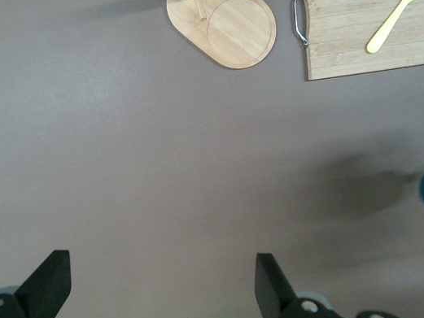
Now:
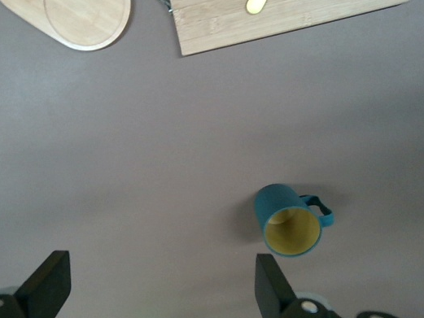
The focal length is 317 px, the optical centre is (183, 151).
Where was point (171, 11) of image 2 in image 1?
[306, 45]
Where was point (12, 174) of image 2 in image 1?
[148, 165]
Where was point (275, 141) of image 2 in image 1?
[372, 155]
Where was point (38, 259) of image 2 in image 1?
[155, 243]
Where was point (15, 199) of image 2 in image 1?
[146, 187]
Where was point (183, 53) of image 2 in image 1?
[310, 78]
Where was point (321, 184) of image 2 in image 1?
[405, 193]
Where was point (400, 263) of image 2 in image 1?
out of view
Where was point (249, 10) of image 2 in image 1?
[368, 50]
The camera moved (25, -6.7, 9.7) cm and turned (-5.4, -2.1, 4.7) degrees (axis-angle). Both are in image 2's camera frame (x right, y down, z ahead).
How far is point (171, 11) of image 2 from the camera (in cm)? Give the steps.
Match in image 1: (306, 45)
Lens distortion: small
Corrected for the turn = (306, 45) rotated by (5.4, 2.1, -4.7) degrees = (314, -2)
Shift in x = 314 - 171 = 143 px
Pixels from centre = 314 - 183 = 131 px
Depth = (focal length · move right - pixels from centre · move ahead) / shift = (317 · 25 - 131 · 9.7) / 143 = (7925 - 1270.7) / 143 = 6654.3 / 143 = 46.5 cm
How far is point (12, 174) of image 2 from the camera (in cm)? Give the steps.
Match in image 1: (148, 165)
Lens distortion: small
Corrected for the turn = (148, 165) rotated by (5.4, 2.1, -4.7) degrees = (160, 137)
Shift in x = 160 - 12 = 148 px
Pixels from centre = 160 - 183 = -23 px
Depth = (focal length · move right - pixels from centre · move ahead) / shift = (317 · 25 - (-23) · 9.7) / 148 = (7925 - (-223.1)) / 148 = 8148.1 / 148 = 55.1 cm
